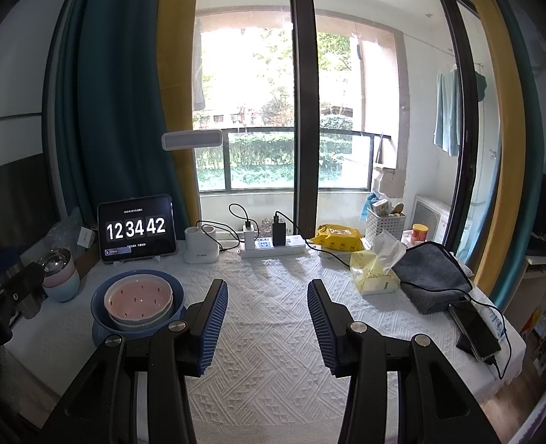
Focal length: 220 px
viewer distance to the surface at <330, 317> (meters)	0.09
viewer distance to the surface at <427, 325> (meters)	0.33
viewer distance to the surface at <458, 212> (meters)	0.84
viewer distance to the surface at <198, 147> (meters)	0.52
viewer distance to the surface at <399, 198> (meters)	2.20
